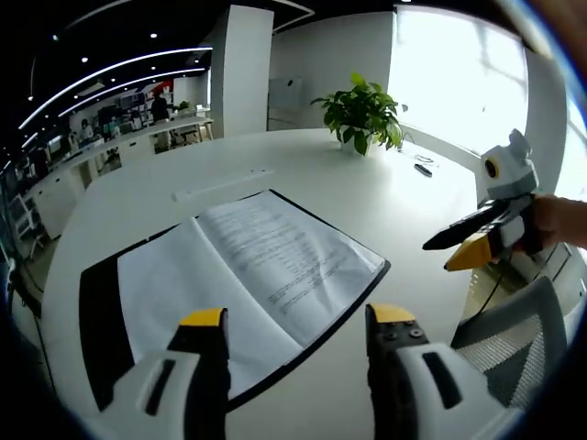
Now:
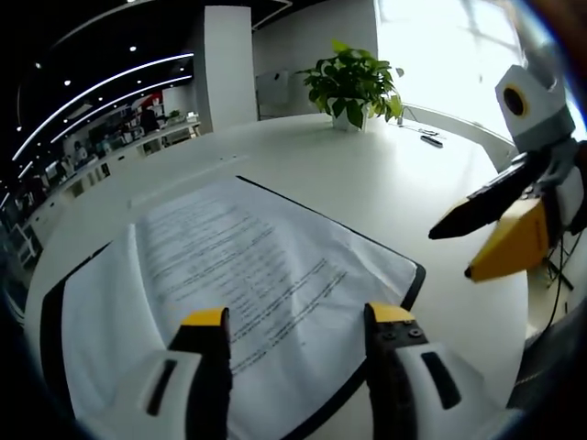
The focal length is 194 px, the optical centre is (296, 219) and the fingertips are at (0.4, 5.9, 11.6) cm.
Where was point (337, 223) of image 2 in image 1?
[345, 234]
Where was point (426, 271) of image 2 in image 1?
[391, 265]
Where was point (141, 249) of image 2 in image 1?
[212, 236]
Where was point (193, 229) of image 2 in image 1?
[252, 227]
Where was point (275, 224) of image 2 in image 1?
[308, 230]
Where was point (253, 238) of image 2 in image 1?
[295, 237]
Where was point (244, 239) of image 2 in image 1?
[289, 237]
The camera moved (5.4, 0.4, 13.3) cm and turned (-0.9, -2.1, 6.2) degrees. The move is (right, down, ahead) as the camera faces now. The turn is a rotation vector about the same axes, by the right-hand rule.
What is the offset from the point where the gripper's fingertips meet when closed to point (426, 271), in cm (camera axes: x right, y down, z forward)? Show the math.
Match in image 1: (391, 265)
Lens distortion: too large to triangulate
Estimated depth: about 14.4 cm
Right of the camera: about 12.1 cm
Down from the camera: about 4.8 cm
Offset = (right, down, depth) - fingertips = (12.1, 4.8, 14.4) - (0.4, 5.9, 11.6) = (11.7, -1.1, 2.8) cm
Is that point where the fingertips would close? no
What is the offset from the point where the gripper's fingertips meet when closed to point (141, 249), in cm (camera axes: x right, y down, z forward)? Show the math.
Match in image 1: (212, 236)
Lens distortion: too large to triangulate
Estimated depth: about 16.7 cm
Right of the camera: about -17.6 cm
Down from the camera: about 3.4 cm
Offset = (right, down, depth) - fingertips = (-17.6, 3.4, 16.7) - (0.4, 5.9, 11.6) = (-18.0, -2.5, 5.1) cm
Is that point where the fingertips would close? no
